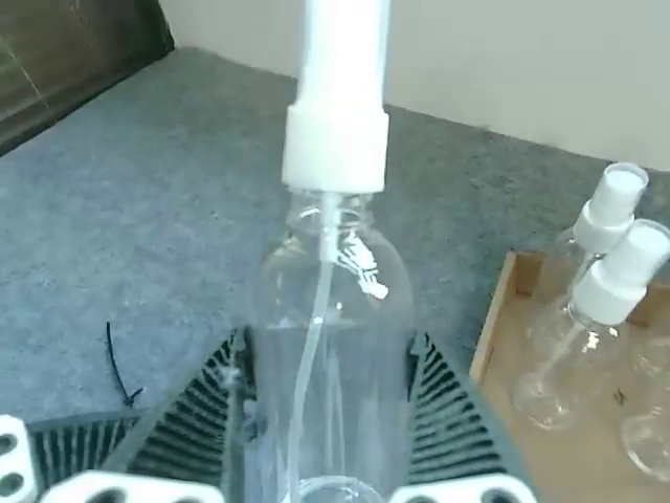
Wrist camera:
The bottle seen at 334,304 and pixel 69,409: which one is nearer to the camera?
the bottle seen at 334,304
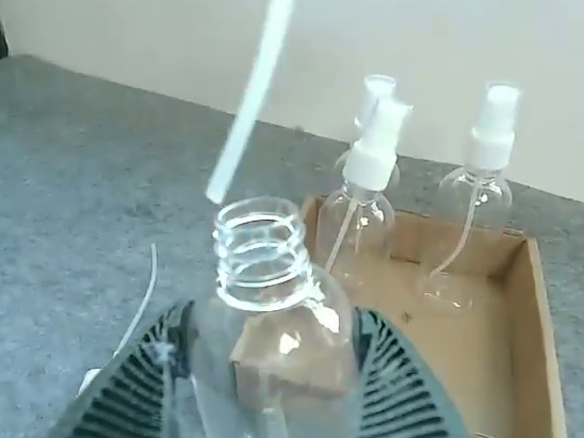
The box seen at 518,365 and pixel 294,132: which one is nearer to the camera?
the box seen at 518,365
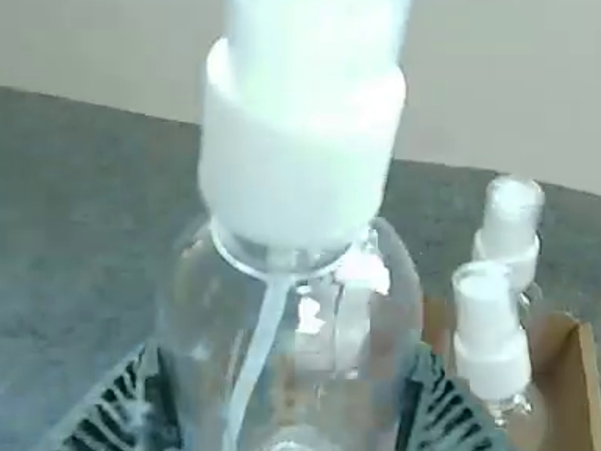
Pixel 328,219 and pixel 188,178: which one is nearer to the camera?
pixel 328,219
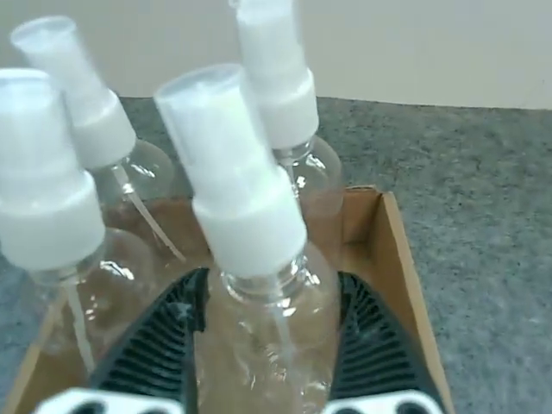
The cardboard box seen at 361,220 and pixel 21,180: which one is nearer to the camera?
pixel 21,180
